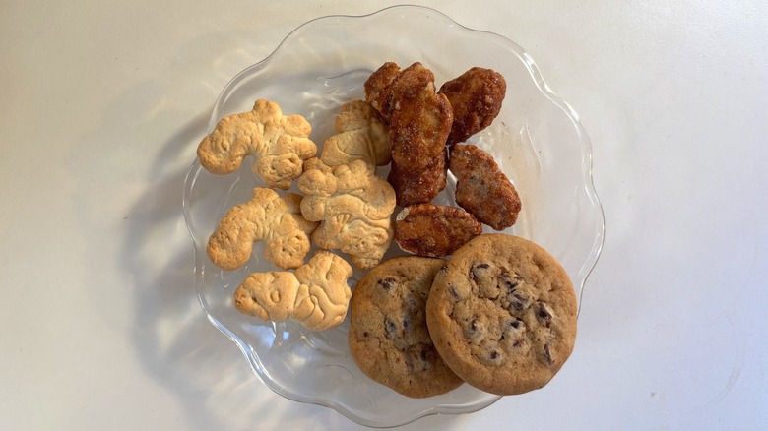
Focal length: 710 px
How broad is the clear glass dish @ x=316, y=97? 15.0 centimeters.
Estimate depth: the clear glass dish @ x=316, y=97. 26.3 centimeters.
